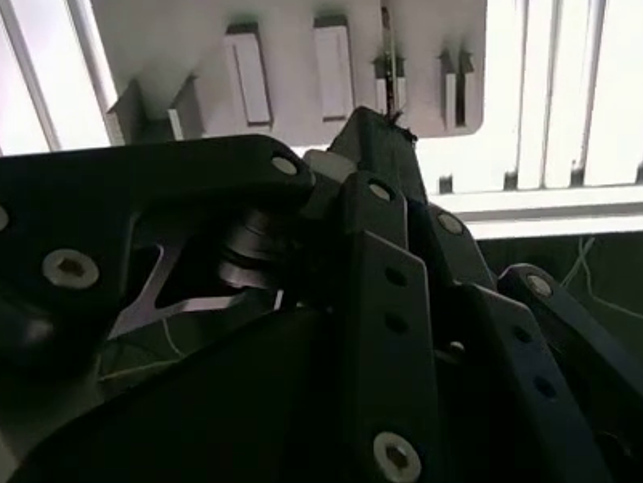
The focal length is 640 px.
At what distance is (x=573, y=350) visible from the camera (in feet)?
0.358

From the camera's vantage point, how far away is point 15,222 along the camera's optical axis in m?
0.075

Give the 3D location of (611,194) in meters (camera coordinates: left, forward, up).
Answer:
(-0.180, 0.389, 0.029)

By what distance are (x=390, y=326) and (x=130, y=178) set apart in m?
0.042

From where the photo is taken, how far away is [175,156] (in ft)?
0.327

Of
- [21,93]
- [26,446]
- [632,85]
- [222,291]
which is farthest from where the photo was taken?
[21,93]

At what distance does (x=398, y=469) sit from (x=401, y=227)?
0.054 meters

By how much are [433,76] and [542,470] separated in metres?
0.295

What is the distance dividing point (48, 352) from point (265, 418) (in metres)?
0.024

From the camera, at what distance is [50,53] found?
1.161 feet

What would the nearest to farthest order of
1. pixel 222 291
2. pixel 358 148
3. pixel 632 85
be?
pixel 222 291, pixel 358 148, pixel 632 85

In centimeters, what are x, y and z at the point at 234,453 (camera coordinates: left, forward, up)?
(0.9, 6.7, -2.1)

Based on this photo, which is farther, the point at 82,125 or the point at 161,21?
the point at 82,125

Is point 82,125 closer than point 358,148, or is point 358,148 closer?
point 358,148

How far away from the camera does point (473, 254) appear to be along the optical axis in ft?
0.398

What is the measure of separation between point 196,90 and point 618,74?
23.7 centimetres

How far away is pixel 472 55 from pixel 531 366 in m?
0.277

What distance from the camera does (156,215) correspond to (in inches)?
3.58

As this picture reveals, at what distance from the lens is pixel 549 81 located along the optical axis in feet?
1.147

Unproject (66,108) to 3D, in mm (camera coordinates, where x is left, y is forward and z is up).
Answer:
(152, 374, 80)

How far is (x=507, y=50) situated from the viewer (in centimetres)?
33.9

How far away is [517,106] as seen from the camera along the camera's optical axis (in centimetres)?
36.0

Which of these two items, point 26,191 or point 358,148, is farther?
point 358,148
